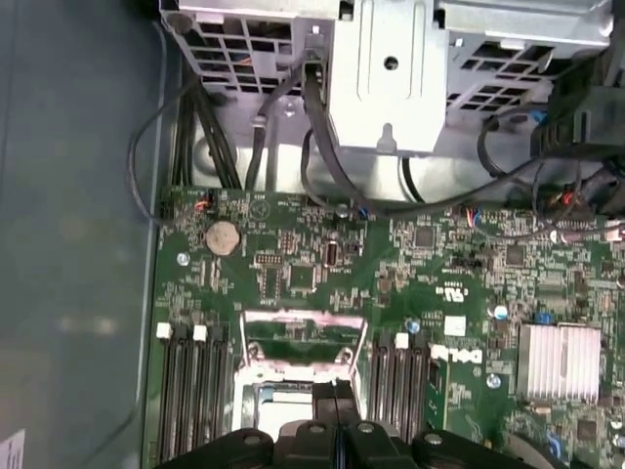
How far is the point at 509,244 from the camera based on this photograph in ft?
0.790

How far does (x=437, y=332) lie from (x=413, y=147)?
5.08 inches

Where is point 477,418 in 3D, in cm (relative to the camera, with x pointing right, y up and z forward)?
(10.3, -11.1, 23.7)

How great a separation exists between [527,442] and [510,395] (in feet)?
0.133

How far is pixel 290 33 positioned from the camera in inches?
6.81

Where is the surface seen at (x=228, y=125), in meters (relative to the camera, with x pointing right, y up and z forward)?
(-0.054, 0.074, 0.255)

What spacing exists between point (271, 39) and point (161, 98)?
0.084 meters

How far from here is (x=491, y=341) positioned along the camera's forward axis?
0.238 m

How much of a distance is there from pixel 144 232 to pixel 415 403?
18.8 centimetres

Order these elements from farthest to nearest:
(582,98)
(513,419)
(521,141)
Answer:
(521,141) > (513,419) > (582,98)

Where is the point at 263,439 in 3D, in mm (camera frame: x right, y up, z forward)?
(-12, -51, 98)

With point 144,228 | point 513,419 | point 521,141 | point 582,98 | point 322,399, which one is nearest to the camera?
point 322,399

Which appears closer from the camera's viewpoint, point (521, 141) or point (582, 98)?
point (582, 98)

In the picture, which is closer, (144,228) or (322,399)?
(322,399)

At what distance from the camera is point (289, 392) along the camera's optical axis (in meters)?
0.229

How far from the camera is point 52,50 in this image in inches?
4.73

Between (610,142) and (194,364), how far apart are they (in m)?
0.240

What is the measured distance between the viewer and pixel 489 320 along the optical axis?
0.784 ft

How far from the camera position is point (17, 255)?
113 mm

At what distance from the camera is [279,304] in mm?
235

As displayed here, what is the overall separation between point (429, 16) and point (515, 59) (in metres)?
0.053

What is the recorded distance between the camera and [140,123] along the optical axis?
7.93 inches
